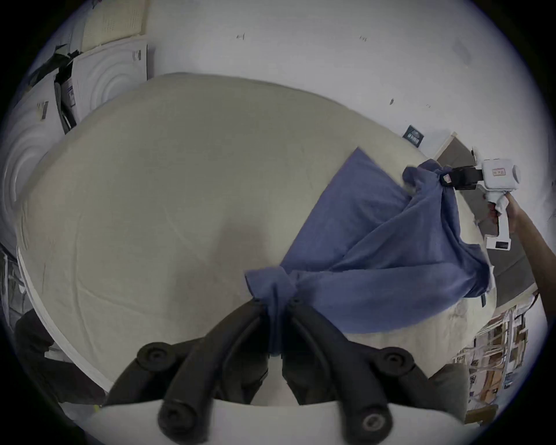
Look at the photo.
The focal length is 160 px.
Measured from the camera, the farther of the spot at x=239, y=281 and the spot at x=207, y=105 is the spot at x=207, y=105.
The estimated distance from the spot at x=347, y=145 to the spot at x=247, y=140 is 257 millimeters.
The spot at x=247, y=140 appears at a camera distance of 263 millimeters.
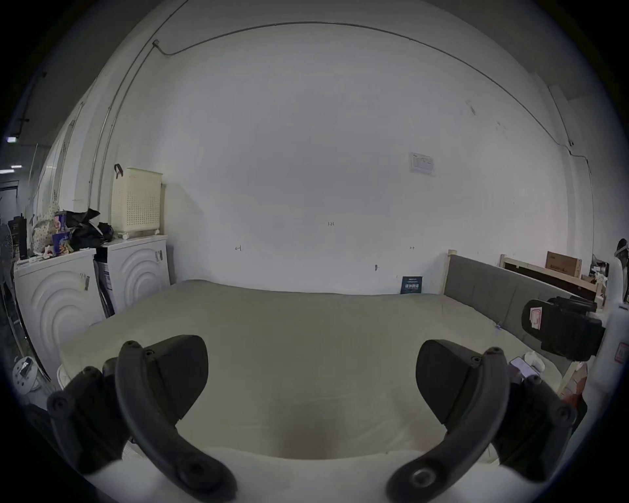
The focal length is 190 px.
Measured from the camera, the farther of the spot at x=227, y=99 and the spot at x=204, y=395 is the spot at x=227, y=99.
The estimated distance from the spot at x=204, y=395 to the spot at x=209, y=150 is 1502 millimeters.
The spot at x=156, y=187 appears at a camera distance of 1037 millimeters.
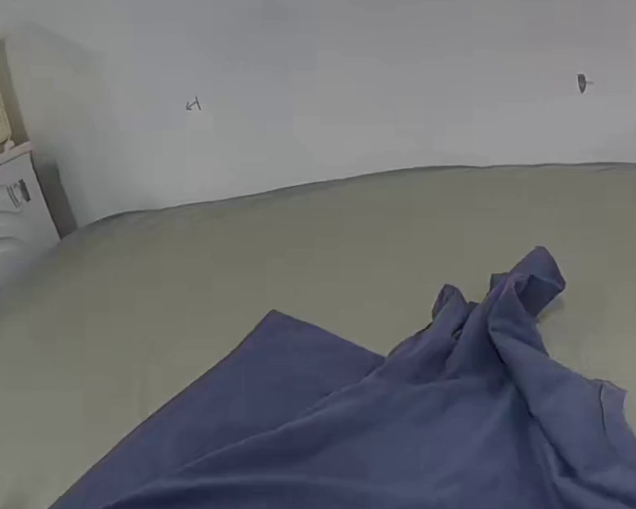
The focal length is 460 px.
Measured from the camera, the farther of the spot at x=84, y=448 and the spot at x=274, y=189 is the spot at x=274, y=189.
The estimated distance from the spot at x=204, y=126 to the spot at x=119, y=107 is 319 millimeters.
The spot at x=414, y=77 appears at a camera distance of 1037 millimeters.
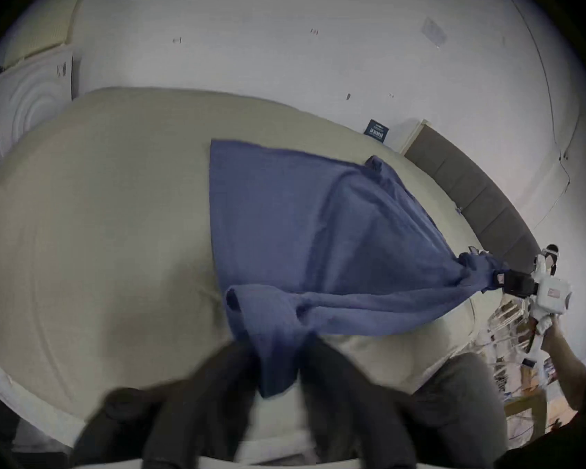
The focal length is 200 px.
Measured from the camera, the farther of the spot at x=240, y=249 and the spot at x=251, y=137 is the spot at x=251, y=137.
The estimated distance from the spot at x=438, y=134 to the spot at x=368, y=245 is 1280 millimeters.
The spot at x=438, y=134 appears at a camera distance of 952 millimeters.
